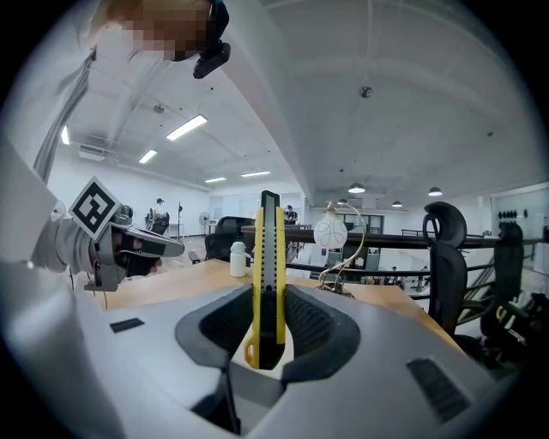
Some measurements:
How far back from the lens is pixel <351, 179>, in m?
4.664

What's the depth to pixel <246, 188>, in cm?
556.1

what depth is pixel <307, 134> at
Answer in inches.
108.1

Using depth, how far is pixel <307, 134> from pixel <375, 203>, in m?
4.758

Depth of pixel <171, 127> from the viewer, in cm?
251.7

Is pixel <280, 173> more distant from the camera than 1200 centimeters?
nope

